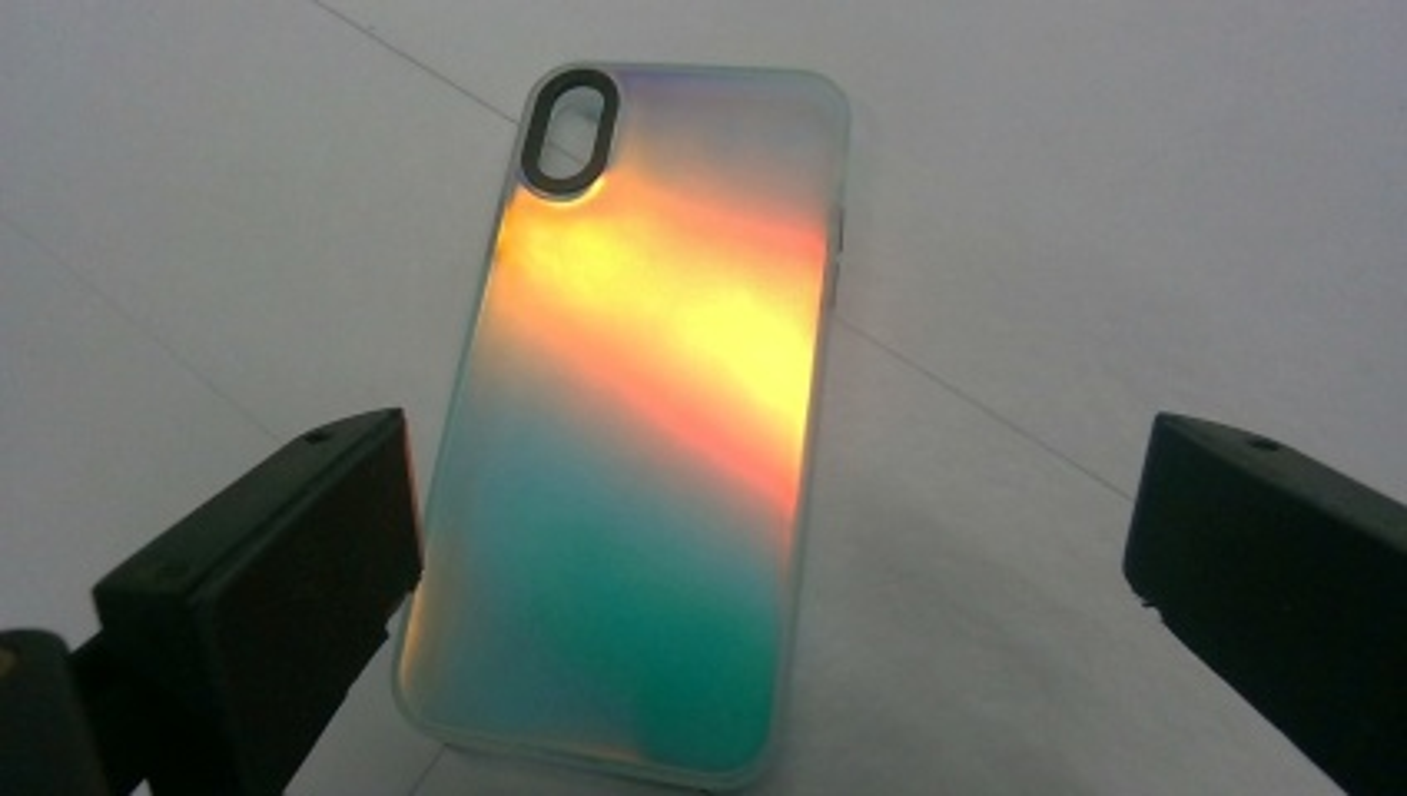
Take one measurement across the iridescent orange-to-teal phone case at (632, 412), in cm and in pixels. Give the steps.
True size ≈ 7.8 cm
Opposite edges: (453, 385), (807, 440)
Apparent size = √((807 - 453)² + (440 - 385)²) = 358 px
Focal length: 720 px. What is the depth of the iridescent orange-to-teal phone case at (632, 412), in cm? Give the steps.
Depth = focal length · true size / apparent size = 720 · 7.8 / 358 = 15.7 cm
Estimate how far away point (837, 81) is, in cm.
16.9
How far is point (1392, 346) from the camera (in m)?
0.14
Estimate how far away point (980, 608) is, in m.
0.14
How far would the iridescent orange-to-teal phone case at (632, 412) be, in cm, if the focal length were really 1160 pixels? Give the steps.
Depth = focal length · true size / apparent size = 1160 · 7.8 / 358 = 25.3 cm
